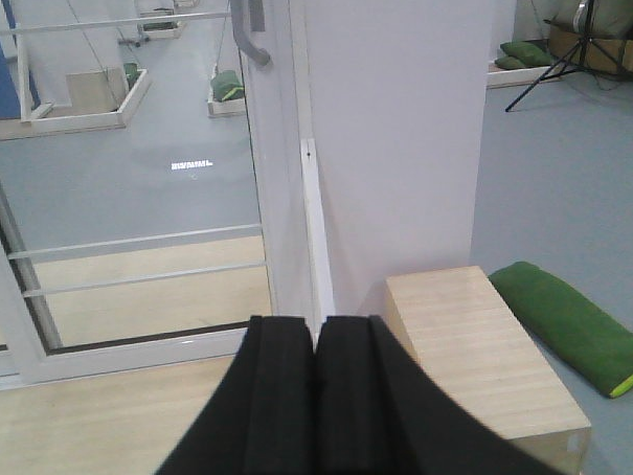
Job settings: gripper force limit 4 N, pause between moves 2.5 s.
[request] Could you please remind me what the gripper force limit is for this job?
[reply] 4 N
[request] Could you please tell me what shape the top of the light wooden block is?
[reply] Roughly rectangular
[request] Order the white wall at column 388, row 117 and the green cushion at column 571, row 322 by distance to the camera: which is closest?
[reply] The white wall, by the look of it.
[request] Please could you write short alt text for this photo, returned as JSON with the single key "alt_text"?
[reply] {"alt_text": "A dark gripper in front of a white-framed glass panel, with a pale wooden block and a green object to the right."}
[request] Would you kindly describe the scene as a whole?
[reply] The view looks past a dark gripper at the bottom edge towards a white-framed glass panel or door on the left and a plain pale panel in the middle. A light wooden block and a green, cushion-like object sit on the right, above a grey floor. More green objects and a black tripod-like stand can be seen in the background.
